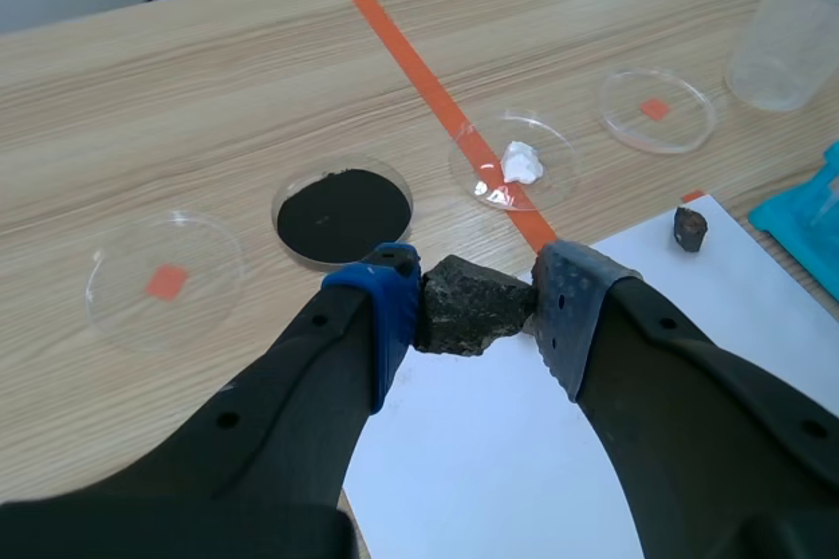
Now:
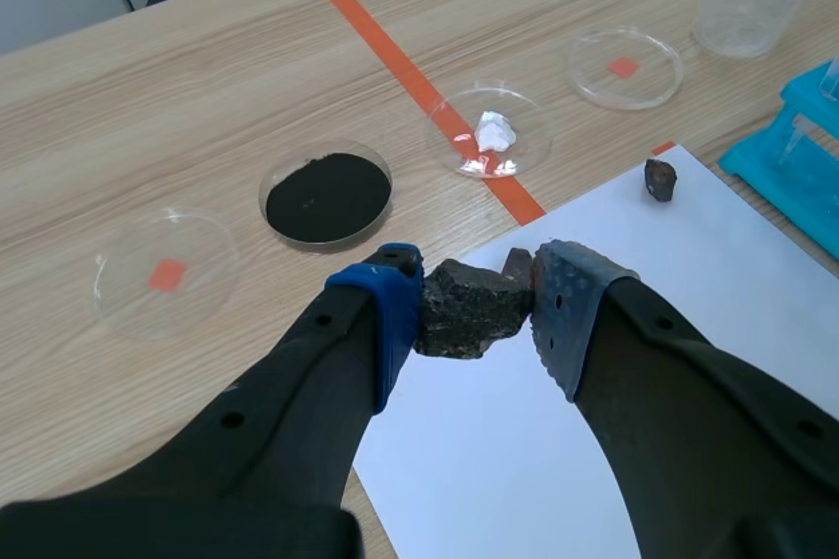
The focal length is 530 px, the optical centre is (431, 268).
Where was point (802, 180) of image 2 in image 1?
[834, 243]
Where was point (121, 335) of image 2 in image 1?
[111, 344]
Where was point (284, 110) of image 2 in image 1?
[304, 119]
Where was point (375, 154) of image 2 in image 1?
[396, 174]
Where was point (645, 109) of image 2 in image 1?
[675, 154]
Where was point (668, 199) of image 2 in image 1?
[695, 249]
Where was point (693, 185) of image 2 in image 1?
[722, 238]
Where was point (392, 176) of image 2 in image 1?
[412, 198]
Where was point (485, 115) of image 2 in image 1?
[513, 145]
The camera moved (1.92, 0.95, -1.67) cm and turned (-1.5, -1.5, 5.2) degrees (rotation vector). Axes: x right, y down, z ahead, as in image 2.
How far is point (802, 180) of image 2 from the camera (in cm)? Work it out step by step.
Same point in image 1: (834, 243)
Lens distortion: small
Without the rotation = (834, 243) rotated by (1.5, 1.5, -5.2) degrees = (853, 190)
Parallax in x = 853 - 802 = 51 px
Pixels from centre = 853 - 431 = 422 px
Depth = (focal length · move right - pixels from centre · move ahead) / parallax = (530 · 1.92 - 422 · (-1.67)) / 51 = (1017.6 - (-704.74)) / 51 = 1722.34 / 51 = 33.8 cm
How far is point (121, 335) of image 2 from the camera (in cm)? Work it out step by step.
Same point in image 1: (111, 344)
Lens distortion: small
Without the rotation = (111, 344) rotated by (1.5, 1.5, -5.2) degrees = (138, 356)
Parallax in y = 356 - 335 = 21 px
Pixels from centre = 356 - 268 = 88 px
Depth = (focal length · move down - pixels from centre · move ahead) / parallax = (530 · 0.95 - 88 · (-1.67)) / 21 = (503.5 - (-146.96)) / 21 = 650.46 / 21 = 31.0 cm
